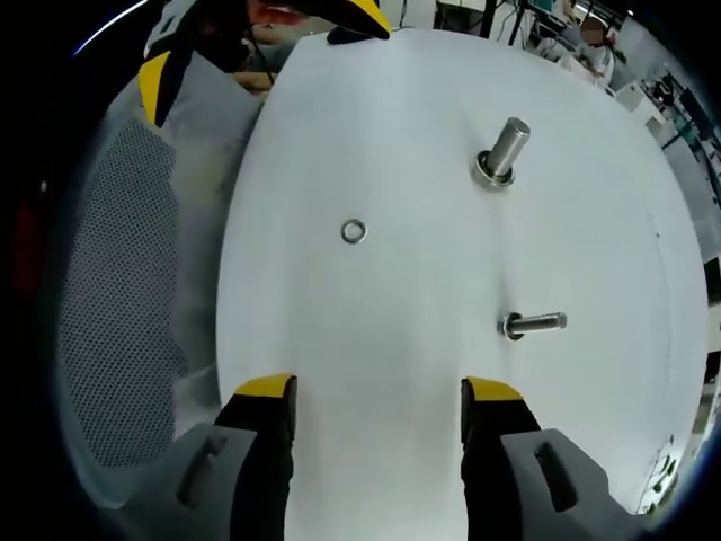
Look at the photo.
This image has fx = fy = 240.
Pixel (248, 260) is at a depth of 17 cm.
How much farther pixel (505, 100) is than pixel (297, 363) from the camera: 5 cm.
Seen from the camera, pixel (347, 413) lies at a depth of 14 cm.
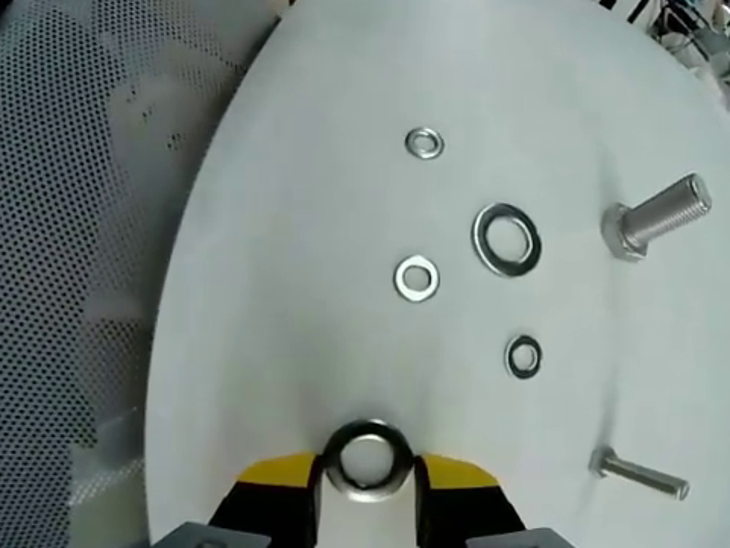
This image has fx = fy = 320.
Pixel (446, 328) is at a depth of 13 cm.
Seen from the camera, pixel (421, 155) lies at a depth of 15 cm.
